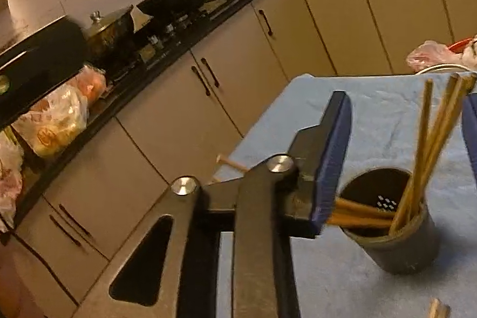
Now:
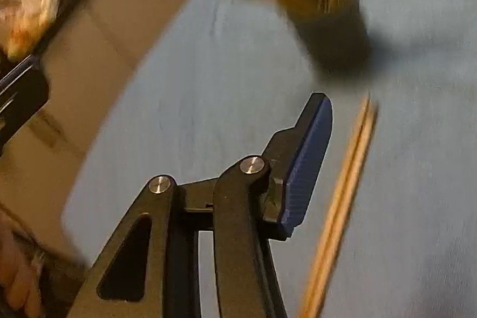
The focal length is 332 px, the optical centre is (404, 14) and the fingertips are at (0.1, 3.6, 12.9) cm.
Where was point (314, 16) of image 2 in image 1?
[384, 242]
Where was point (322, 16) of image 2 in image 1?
[392, 242]
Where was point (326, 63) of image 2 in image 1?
[392, 269]
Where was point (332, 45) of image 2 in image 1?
[400, 259]
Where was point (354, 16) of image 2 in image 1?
[422, 230]
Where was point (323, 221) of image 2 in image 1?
out of view
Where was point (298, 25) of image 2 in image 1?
[365, 246]
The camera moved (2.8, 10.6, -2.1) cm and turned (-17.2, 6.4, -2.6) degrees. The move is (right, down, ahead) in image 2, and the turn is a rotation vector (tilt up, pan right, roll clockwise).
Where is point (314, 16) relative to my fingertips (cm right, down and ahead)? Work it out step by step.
Match in image 1: (384, 242)
Lens distortion: too large to triangulate
Depth by eye: about 28.1 cm
Right of the camera: about -7.8 cm
Down from the camera: about 0.2 cm
From the fingertips = (right, down, depth) - fingertips = (-7.8, 0.2, 28.1) - (0.1, 3.6, 12.9) = (-7.9, -3.4, 15.2) cm
Between the fingers? no
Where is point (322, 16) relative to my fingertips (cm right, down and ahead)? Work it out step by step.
Match in image 1: (392, 242)
Lens distortion: too large to triangulate
Depth by eye: about 28.3 cm
Right of the camera = (x - centre x) * depth / focal length = (322 - 404) * 28.3 / 332 = -7.0 cm
Down from the camera = (y - centre y) * depth / focal length = (16 - 14) * 28.3 / 332 = 0.2 cm
From the fingertips = (right, down, depth) - fingertips = (-7.0, 0.2, 28.3) - (0.1, 3.6, 12.9) = (-7.1, -3.4, 15.4) cm
Between the fingers? no
